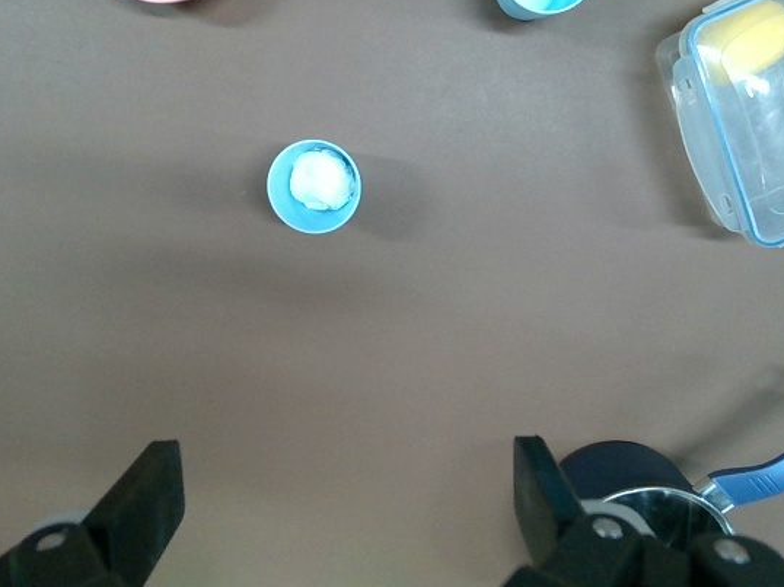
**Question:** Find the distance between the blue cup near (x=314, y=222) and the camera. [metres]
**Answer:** 0.512 meters

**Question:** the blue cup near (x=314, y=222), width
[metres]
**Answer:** 0.087 meters

